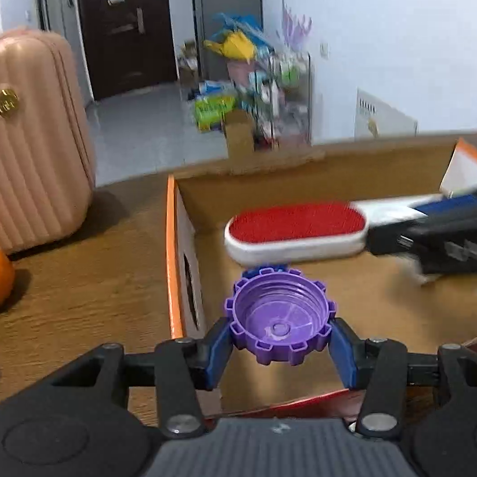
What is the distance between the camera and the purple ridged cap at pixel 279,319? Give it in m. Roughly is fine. The purple ridged cap at pixel 279,319 sits about 0.15 m away.
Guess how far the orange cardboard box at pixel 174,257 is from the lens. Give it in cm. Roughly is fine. 21 cm, roughly.
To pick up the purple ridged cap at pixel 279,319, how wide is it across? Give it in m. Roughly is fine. 0.05 m or so.
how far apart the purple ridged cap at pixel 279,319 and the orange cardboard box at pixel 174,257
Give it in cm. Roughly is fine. Close to 9 cm.
